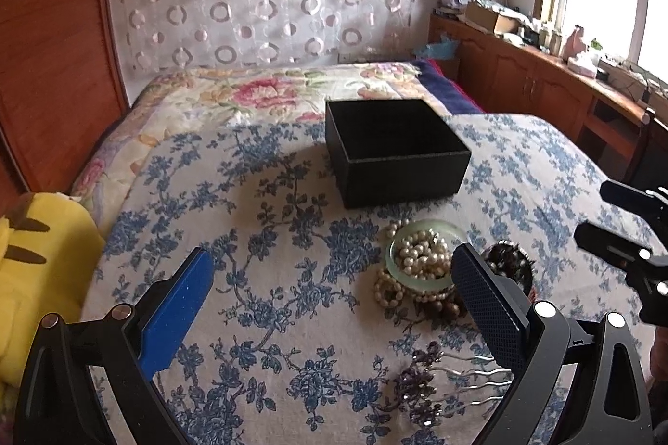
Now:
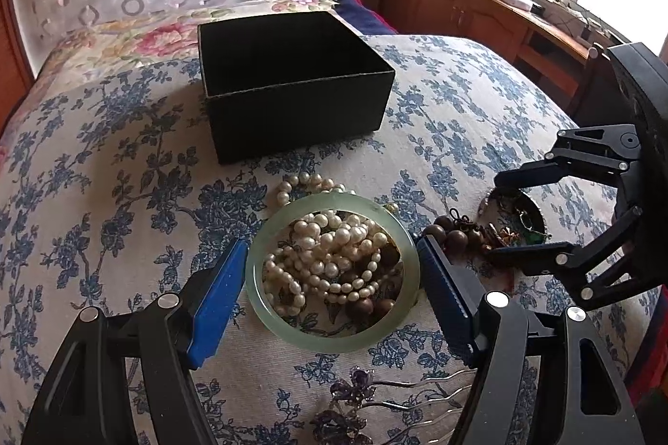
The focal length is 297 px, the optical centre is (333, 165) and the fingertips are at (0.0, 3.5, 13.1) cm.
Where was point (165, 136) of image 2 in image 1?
[299, 183]
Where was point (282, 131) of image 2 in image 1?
[392, 190]
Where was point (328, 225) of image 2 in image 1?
[423, 252]
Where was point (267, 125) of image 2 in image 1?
[385, 185]
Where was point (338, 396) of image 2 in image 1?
[417, 359]
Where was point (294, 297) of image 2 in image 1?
[396, 294]
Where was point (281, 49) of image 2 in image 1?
[389, 127]
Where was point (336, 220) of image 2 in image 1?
[428, 250]
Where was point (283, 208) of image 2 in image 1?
[391, 241]
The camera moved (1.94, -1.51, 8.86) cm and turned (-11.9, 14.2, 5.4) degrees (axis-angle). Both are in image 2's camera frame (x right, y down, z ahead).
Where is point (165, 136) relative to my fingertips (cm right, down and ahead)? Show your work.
Same point in image 1: (299, 183)
Lens distortion: too large to triangulate
Depth by eye ≈ 20.7 cm
Right of the camera ≈ -13.2 cm
Down from the camera ≈ -2.3 cm
Offset = (right, down, depth) - fingertips = (-13.2, -2.3, 20.7) - (0.0, 3.5, 13.1) = (-13.2, -5.8, 7.6) cm
If I closed now, would that point be between the fingertips? no
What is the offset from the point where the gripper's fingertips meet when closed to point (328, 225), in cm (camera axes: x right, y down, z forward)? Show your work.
Same point in image 1: (423, 252)
Lens distortion: too large to triangulate
Depth by eye ≈ 16.0 cm
Right of the camera = (x - centre x) * depth / focal length = (328 - 333) * 16.0 / 297 = -0.3 cm
Down from the camera = (y - centre y) * depth / focal length = (225 - 165) * 16.0 / 297 = 3.2 cm
Offset = (right, down, depth) - fingertips = (-0.3, 3.2, 16.0) - (0.0, 3.5, 13.1) = (-0.3, -0.3, 2.9) cm
If I closed now, would that point be between the fingertips? no
